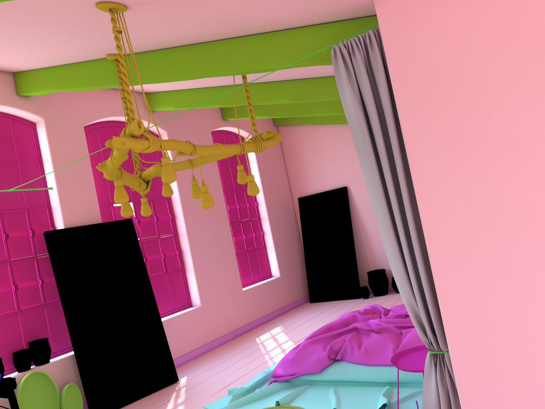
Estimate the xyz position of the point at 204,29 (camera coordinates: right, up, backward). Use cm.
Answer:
(-51, 137, -357)

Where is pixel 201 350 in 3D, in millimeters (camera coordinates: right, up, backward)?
(-1089, -2156, -7236)

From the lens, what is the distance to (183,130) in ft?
25.8

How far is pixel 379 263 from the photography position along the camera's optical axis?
9.31 meters

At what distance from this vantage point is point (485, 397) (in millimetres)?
2651

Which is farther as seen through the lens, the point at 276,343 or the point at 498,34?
the point at 276,343

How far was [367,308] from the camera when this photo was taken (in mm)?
5867

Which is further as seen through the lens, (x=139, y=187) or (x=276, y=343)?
(x=276, y=343)

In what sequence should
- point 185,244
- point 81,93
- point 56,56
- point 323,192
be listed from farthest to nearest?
point 323,192 > point 185,244 > point 81,93 > point 56,56

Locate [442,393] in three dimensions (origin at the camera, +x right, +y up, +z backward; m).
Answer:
(1.04, -1.13, -2.90)

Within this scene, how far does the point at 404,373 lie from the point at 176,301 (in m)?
4.01

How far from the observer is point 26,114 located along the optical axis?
18.8ft

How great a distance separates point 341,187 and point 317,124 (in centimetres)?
142

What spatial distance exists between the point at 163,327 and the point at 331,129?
5388 mm

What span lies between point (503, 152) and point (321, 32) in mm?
1569

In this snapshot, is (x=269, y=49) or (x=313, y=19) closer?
(x=313, y=19)

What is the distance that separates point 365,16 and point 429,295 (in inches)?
74.0

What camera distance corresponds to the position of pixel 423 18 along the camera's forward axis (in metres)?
2.66

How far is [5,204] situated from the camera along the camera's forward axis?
5.49m

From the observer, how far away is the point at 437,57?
2637 millimetres

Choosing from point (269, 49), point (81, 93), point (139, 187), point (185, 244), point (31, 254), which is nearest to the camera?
point (269, 49)

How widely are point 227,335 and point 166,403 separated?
2501mm

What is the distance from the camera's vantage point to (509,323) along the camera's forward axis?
2.55 metres
